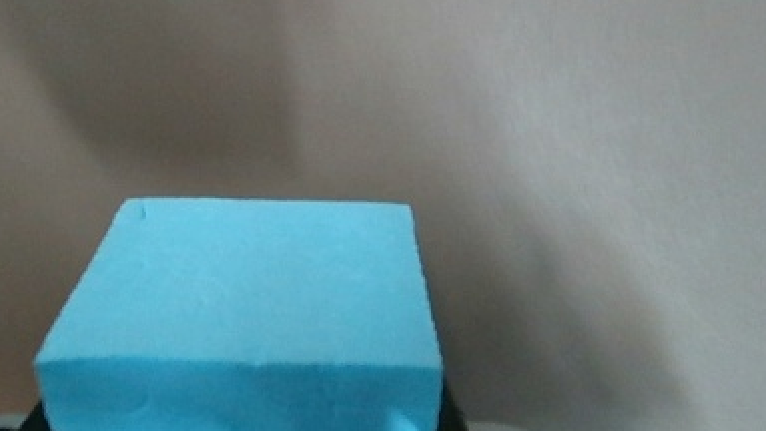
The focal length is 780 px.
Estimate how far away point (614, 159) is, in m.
0.258
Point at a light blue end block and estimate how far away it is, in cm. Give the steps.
Location: (237, 365)
Endpoints: (43, 390), (440, 390)
Size in pixels = 440 − 43 = 397 px
Physical size ≈ 5.8 cm
Distance from the camera = focal length × physical size / size in pixels = 780 × 5.8 / 397 = 11.4 cm
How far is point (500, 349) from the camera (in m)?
0.281
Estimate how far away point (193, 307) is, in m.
0.123
